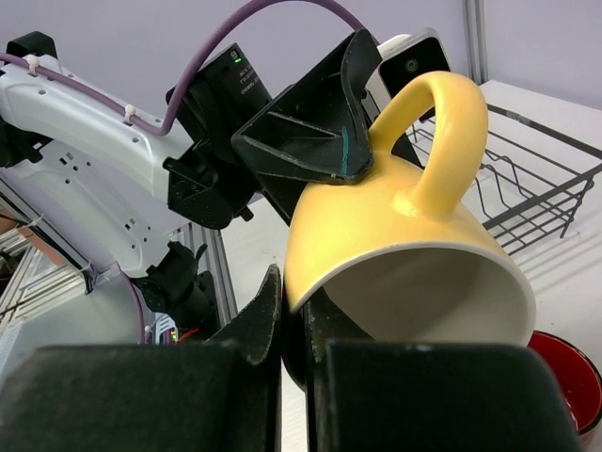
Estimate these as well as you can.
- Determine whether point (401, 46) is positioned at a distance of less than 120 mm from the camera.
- no
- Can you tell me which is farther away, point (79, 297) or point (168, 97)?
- point (79, 297)
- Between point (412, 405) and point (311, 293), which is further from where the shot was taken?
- point (311, 293)
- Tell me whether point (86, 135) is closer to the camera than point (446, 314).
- no
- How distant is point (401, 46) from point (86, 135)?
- about 277 mm
